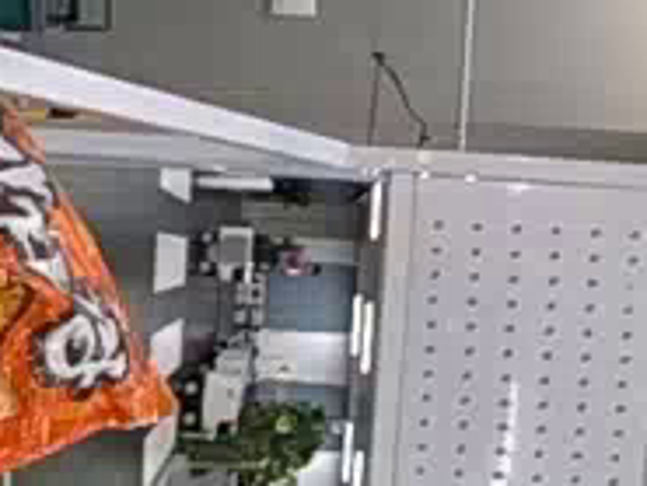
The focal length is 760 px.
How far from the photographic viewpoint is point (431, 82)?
217.0 cm

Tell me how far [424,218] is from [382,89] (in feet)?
5.63

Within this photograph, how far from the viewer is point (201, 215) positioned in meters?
9.47

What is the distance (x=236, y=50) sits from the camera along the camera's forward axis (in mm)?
2151

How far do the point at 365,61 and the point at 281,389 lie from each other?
11.38 meters

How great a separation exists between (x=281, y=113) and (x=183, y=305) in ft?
21.06

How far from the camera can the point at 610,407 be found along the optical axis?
1.682 ft

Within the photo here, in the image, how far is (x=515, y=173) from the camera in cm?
49.9

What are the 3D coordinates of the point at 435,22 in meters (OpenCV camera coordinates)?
(0.298, -0.607, 2.167)

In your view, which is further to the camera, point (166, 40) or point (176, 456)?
point (176, 456)

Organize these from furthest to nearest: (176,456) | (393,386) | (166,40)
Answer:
(176,456), (166,40), (393,386)

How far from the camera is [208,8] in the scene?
214.6 centimetres

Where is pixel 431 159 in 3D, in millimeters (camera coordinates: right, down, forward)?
(67, -53, 498)

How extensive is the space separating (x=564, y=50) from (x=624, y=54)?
157 mm

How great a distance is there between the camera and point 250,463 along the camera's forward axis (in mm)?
8553

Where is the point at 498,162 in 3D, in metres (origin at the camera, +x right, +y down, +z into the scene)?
(0.108, -0.051, 0.500)

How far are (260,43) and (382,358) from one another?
178.5 centimetres

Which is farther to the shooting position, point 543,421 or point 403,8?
point 403,8

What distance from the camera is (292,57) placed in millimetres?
2157

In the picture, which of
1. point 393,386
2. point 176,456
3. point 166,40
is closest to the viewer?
point 393,386

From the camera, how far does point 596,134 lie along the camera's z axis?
2.23 m

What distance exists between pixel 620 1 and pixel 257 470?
7455mm

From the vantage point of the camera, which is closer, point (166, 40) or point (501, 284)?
point (501, 284)
